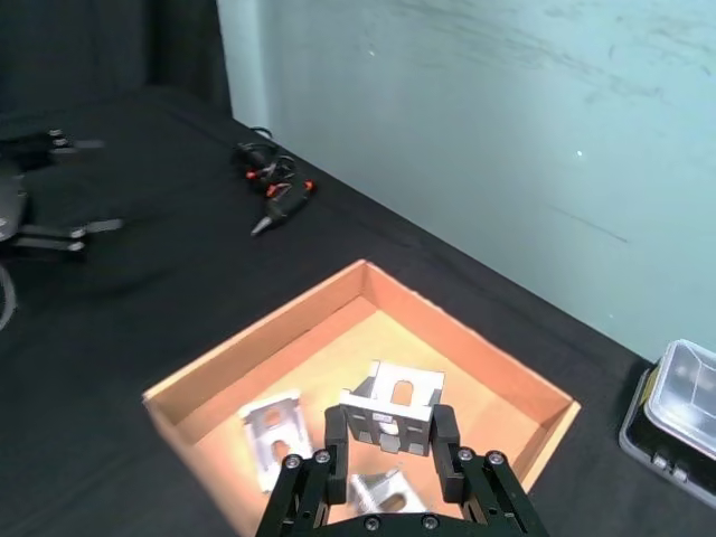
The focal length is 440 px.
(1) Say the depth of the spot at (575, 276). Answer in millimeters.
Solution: It's roughly 691 mm from the lens.
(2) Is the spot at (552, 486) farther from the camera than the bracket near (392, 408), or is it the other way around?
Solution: The spot at (552, 486), it's more distant.
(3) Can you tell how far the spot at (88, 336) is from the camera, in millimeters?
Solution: I'd say 344 mm.
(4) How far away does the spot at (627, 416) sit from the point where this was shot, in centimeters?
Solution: That's 33.2 cm.
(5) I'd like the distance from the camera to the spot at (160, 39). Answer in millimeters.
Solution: Its depth is about 784 mm.
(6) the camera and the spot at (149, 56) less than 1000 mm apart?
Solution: Yes.
